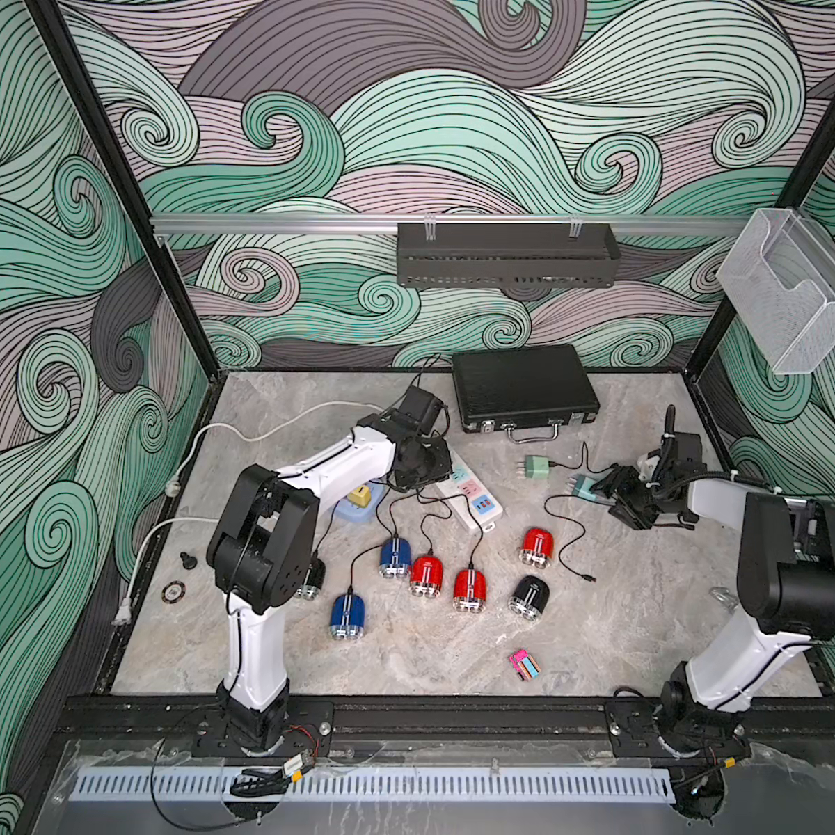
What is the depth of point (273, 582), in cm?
50.6
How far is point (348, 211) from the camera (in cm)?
97.1
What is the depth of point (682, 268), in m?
1.07
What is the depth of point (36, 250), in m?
0.72
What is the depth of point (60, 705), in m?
0.77
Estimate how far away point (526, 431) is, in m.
1.11
